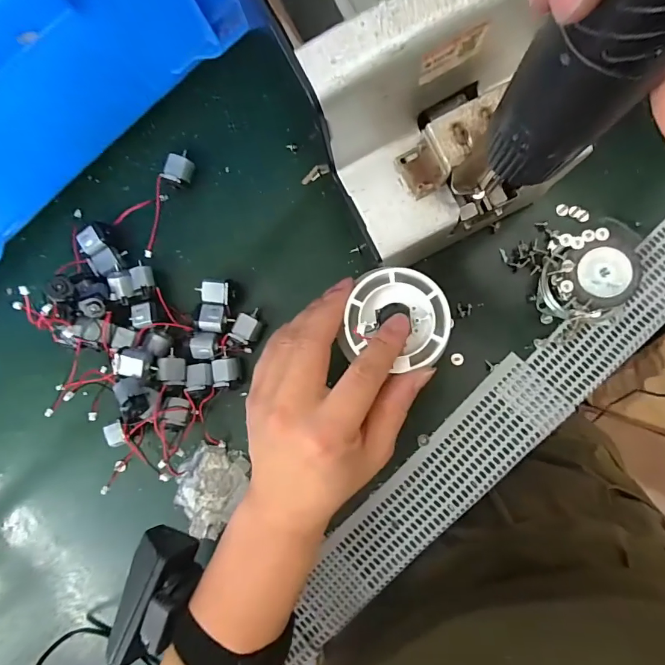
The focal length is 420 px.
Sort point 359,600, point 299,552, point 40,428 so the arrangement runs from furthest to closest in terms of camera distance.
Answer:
1. point 40,428
2. point 359,600
3. point 299,552

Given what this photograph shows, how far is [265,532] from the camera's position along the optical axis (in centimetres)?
22.4

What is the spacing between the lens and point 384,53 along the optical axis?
0.16 m

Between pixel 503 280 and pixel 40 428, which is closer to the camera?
pixel 503 280

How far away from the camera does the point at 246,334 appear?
295mm

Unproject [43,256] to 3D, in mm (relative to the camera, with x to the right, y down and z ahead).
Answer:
(-221, -58, 323)

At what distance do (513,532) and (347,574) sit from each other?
4.80 inches

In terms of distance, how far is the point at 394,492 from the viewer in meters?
0.30

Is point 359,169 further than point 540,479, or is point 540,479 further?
point 540,479

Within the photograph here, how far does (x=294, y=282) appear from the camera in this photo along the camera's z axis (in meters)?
0.32

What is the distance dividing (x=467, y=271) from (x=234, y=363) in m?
0.18

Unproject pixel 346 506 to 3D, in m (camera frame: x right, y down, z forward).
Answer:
(0.010, 0.123, 0.298)

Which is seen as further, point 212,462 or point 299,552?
point 212,462

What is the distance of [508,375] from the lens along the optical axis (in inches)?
11.45

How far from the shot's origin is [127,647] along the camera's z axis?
0.24 meters

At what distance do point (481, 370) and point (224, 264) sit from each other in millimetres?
199

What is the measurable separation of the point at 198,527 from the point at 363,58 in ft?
1.00

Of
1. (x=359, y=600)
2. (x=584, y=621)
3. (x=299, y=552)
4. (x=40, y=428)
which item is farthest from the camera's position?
(x=40, y=428)

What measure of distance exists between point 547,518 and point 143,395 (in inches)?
12.11

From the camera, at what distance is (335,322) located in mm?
217

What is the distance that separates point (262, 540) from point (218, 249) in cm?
19.9

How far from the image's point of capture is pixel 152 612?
0.767 ft

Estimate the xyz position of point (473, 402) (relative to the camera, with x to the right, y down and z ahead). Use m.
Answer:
(0.098, 0.048, 0.293)
